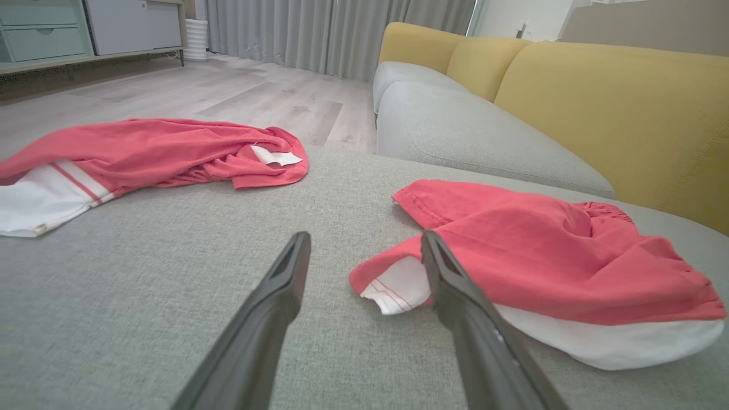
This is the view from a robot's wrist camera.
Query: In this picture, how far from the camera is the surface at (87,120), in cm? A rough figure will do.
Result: 121 cm.
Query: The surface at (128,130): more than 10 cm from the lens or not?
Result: Yes.
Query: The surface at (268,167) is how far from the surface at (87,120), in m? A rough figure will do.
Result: 1.54 m.
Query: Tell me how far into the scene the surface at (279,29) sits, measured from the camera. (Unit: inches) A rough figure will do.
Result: 127 in.
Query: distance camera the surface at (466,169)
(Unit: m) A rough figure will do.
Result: 0.63 m.
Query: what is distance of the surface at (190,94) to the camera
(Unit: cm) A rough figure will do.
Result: 177 cm.
